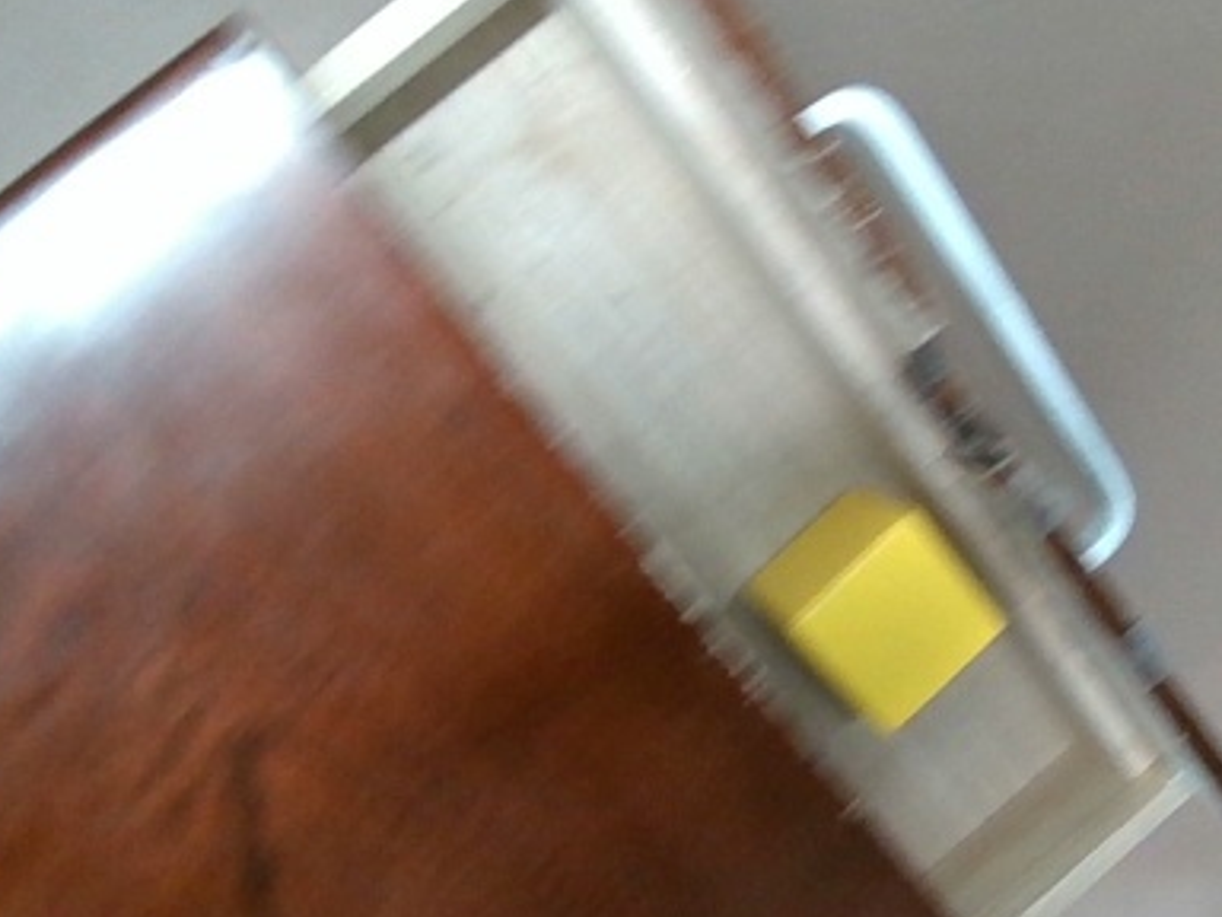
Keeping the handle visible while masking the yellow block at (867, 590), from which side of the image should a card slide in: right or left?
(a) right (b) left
(b)
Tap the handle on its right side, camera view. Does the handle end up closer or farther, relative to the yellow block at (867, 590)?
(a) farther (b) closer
(b)
